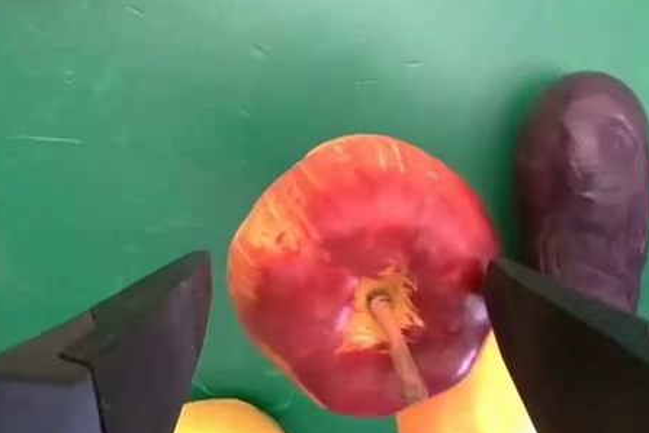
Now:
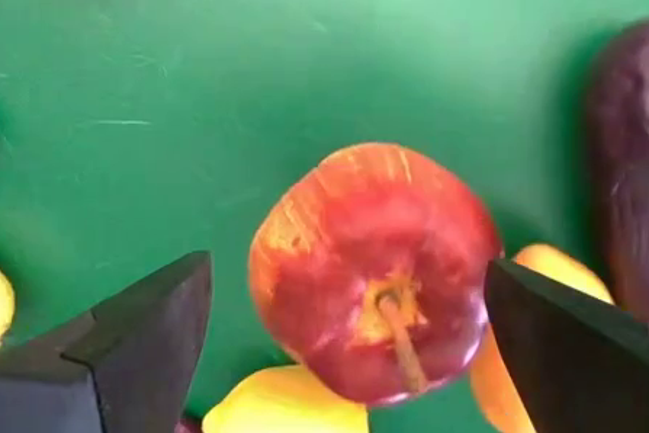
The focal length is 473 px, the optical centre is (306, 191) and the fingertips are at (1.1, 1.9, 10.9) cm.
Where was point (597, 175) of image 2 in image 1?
[525, 226]
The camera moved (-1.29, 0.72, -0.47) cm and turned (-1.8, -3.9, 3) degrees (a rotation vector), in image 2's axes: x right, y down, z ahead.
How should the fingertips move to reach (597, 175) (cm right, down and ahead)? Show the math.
In image 1: (525, 226)
Lens distortion: small
Corrected for the turn = (525, 226) rotated by (1.8, 3.9, -3) degrees = (566, 199)
Disparity in x = 566 - 597 = -31 px
Pixels from centre = 566 - 306 = 260 px
Depth = (focal length * move right - pixels from centre * move ahead) / disparity = (473 * (-1.29) - 260 * (-0.47)) / (-31) = (-610.17 - (-122.2)) / (-31) = -487.97 / (-31) = 15.7 cm
Right of the camera = (x - centre x) * depth / focal length = (597 - 306) * 15.7 / 473 = 9.7 cm
Down from the camera = (y - centre y) * depth / focal length = (175 - 191) * 15.7 / 473 = -0.5 cm
Offset = (right, down, depth) - fingertips = (9.7, -0.5, 15.7) - (1.1, 1.9, 10.9) = (8.6, -2.4, 4.8) cm
Between the fingers? no
